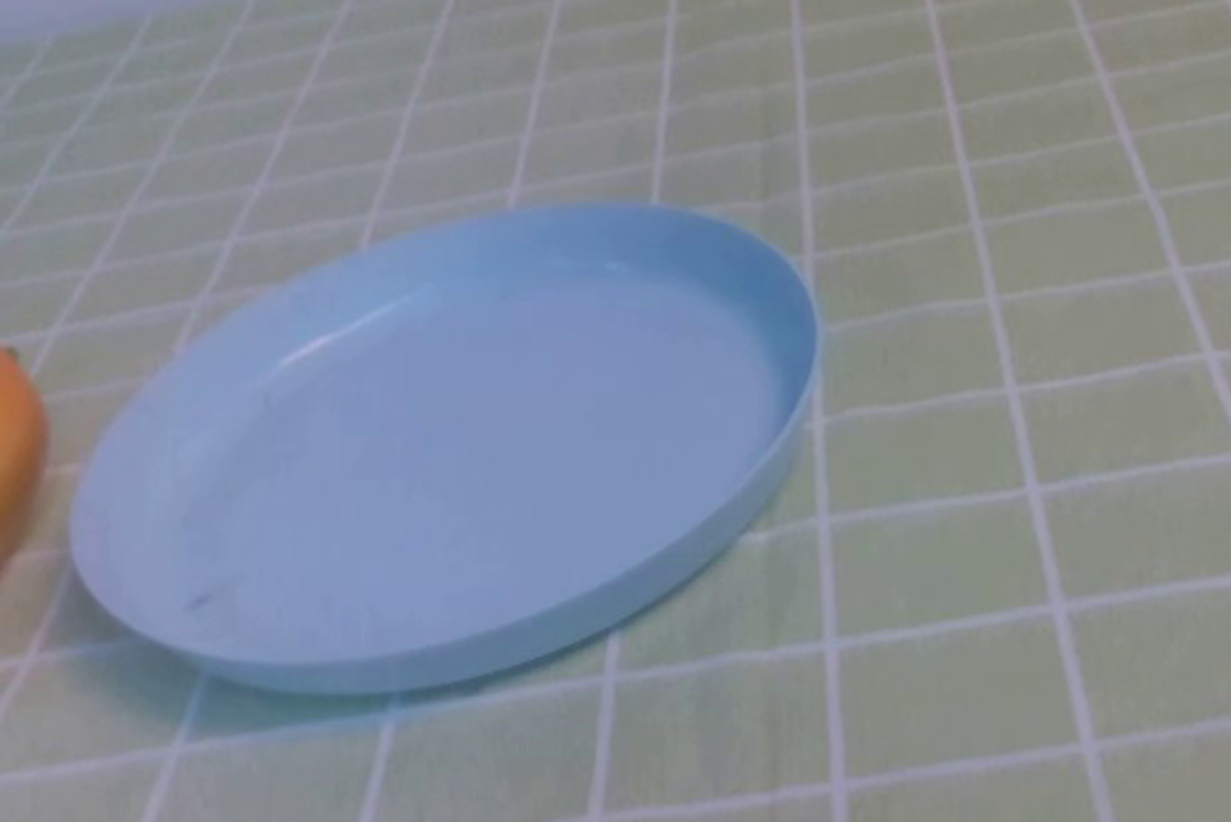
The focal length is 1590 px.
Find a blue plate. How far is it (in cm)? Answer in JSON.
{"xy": [455, 445], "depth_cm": 40.3}
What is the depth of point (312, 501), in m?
0.394
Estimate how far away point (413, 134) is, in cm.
55.0
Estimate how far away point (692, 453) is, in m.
0.385
